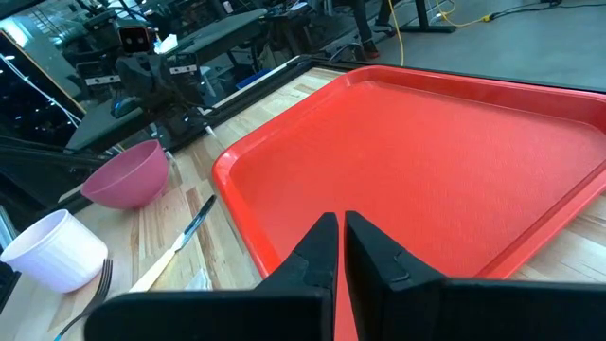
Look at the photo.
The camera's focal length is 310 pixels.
[INFO] distance from camera to point (283,152): 19.4 in
[INFO] point (581,207) depth from viewpoint: 8.4 in
[INFO] which nearer point (48,66) vs point (15,235): Point (15,235)
[INFO] nearer to lens (point (563,43) / point (29,67)): Point (563,43)
[INFO] point (577,256) observed depth: 8.3 in
